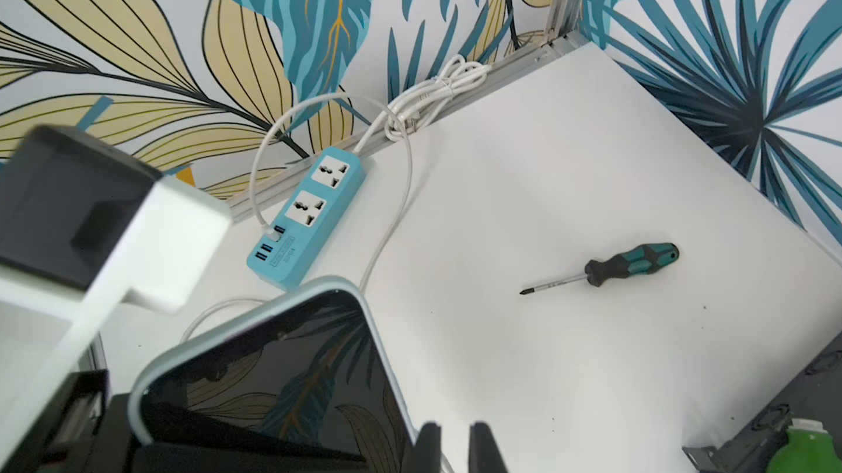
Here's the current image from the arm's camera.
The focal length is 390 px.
> open gripper how much for the blue power strip? In cm, please.
5.6 centimeters
